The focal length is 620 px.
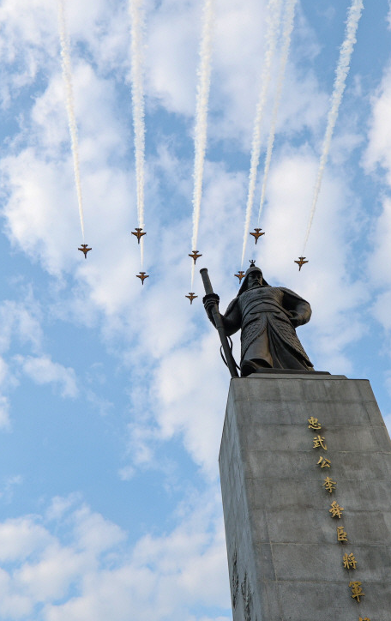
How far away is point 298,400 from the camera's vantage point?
1218cm

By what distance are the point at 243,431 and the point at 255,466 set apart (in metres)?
0.78

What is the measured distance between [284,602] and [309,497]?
1829 mm

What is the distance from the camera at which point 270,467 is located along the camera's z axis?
36.2ft

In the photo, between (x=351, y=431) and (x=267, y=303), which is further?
(x=267, y=303)

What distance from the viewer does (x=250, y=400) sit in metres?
12.2

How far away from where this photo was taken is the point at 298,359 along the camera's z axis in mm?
14177

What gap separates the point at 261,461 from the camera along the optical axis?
11.1m

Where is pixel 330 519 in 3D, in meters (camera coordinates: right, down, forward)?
(2.21, 3.42, 10.25)

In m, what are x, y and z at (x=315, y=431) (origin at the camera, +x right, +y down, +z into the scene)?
(2.23, 2.23, 11.56)

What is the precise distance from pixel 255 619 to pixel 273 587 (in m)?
0.57

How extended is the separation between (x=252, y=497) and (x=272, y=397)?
2.28 m

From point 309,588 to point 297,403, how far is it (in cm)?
361

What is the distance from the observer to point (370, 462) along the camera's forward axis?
437 inches

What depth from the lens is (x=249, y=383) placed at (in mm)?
12520

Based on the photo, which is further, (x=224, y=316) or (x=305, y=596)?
(x=224, y=316)

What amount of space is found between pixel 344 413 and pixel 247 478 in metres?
2.40

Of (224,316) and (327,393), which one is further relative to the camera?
(224,316)

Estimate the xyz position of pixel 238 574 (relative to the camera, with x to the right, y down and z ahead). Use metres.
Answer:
(0.78, 4.72, 11.26)

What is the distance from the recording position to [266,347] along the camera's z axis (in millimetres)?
14309

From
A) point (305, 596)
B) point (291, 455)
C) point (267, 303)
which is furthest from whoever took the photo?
point (267, 303)

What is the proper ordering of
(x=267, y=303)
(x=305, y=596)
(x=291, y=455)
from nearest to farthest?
(x=305, y=596) < (x=291, y=455) < (x=267, y=303)

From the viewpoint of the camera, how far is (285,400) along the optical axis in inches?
479
